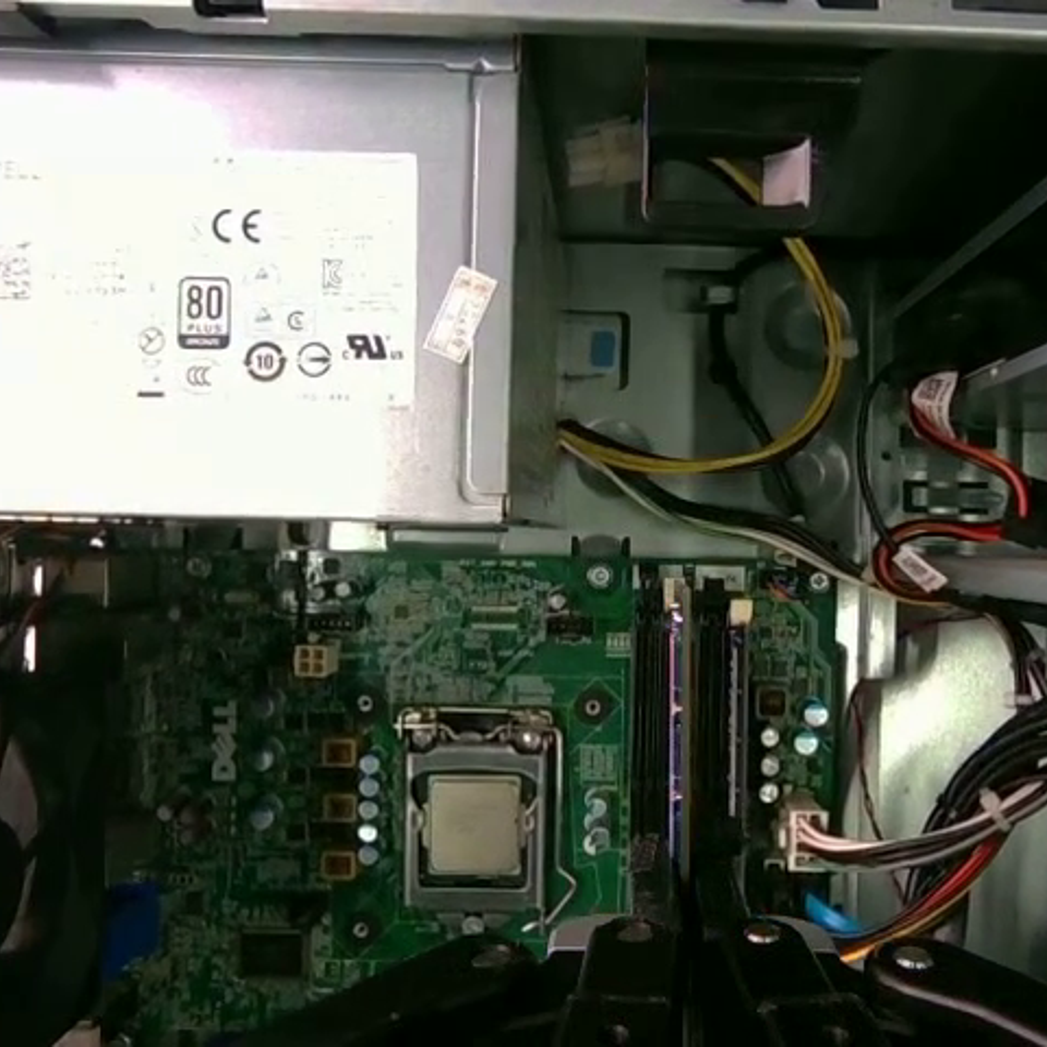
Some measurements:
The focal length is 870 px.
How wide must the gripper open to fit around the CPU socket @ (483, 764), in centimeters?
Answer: around 4.7 centimeters
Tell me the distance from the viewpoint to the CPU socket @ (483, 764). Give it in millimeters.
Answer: around 279 millimeters
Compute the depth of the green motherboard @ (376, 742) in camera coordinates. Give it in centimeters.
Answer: around 28.3 centimeters
